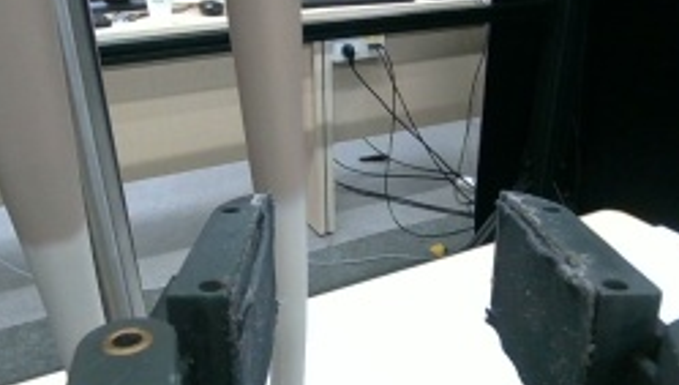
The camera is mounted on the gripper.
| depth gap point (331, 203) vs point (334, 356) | 4.9 feet |
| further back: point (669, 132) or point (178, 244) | Point (178, 244) |
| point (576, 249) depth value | 0.3 feet |
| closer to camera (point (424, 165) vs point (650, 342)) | Point (650, 342) |
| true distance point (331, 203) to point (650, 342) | 6.3 feet |
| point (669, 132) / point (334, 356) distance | 3.7 feet |
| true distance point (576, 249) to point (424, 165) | 7.4 feet |
